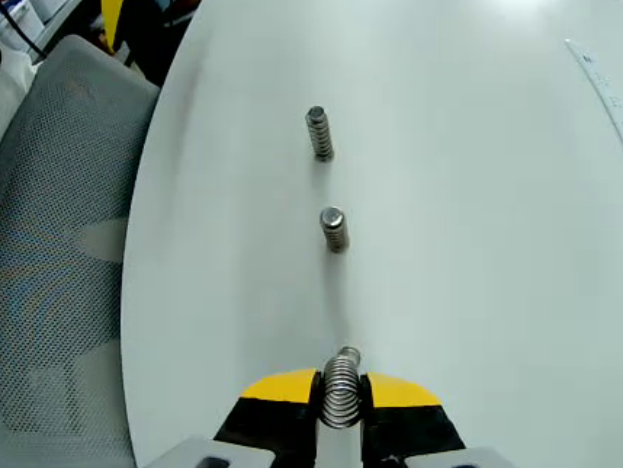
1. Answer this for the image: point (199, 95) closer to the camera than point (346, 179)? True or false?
false
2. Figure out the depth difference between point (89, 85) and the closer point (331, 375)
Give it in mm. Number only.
135
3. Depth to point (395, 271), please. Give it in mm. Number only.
219
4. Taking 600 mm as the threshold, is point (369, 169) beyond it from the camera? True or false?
false
